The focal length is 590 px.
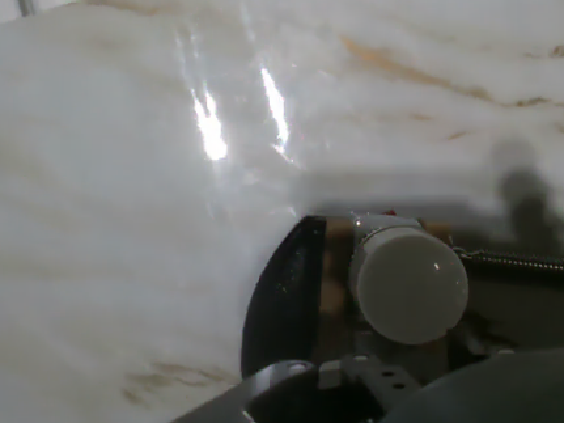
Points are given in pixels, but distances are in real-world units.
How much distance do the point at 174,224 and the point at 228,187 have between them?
0.039m

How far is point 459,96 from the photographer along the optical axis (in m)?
0.350

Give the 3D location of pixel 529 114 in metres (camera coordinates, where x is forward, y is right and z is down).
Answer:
(0.350, 0.149, -0.058)

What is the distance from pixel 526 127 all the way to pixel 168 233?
0.225 metres

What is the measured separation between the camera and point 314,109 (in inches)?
13.88

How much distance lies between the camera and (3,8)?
35.2 cm

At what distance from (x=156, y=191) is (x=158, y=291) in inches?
2.38

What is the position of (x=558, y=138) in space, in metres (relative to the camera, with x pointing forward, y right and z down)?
(0.351, 0.167, -0.044)

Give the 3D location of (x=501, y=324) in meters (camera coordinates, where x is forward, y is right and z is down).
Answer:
(0.362, 0.136, 0.070)

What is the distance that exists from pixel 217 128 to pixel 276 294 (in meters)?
0.104

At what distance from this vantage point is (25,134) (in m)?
0.357

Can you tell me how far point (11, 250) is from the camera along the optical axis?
14.28 inches

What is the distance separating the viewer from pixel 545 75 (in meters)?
0.348

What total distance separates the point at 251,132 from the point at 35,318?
0.564ft

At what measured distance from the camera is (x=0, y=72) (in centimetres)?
35.4

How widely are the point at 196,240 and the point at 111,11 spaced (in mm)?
142

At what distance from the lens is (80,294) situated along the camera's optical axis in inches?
14.35

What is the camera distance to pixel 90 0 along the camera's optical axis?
0.350 meters

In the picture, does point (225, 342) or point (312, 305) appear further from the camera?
point (225, 342)
